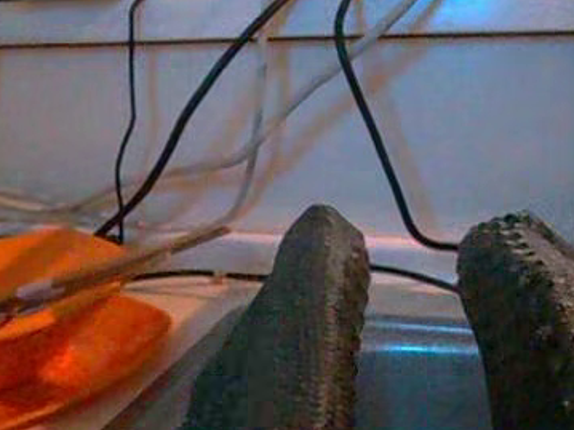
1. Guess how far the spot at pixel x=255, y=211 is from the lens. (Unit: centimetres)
Roughly 55.2 cm.
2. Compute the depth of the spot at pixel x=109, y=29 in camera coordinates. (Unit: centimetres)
Roughly 53.2 cm.
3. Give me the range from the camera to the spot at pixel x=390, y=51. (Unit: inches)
Roughly 18.9 in.
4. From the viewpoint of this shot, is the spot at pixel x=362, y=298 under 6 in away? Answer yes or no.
Yes.
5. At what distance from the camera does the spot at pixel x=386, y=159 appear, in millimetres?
Roughly 420 mm.
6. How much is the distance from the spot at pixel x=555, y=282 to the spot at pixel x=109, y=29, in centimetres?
Roughly 51.5 cm.
